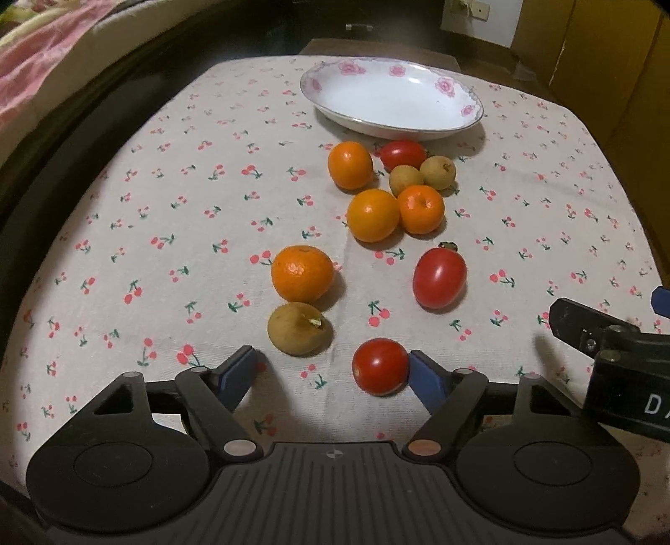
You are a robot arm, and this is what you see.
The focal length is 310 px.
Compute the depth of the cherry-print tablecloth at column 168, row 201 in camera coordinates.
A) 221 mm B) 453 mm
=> A) 221 mm
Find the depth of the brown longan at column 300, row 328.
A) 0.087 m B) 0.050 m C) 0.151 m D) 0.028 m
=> C) 0.151 m
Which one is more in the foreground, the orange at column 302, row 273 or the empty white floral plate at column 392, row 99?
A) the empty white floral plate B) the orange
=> B) the orange
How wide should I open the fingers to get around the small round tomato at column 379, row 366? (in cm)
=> 2.8 cm
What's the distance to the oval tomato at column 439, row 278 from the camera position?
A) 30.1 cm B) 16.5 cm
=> B) 16.5 cm
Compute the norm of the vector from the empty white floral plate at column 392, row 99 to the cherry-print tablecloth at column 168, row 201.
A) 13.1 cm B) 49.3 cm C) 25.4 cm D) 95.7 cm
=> C) 25.4 cm
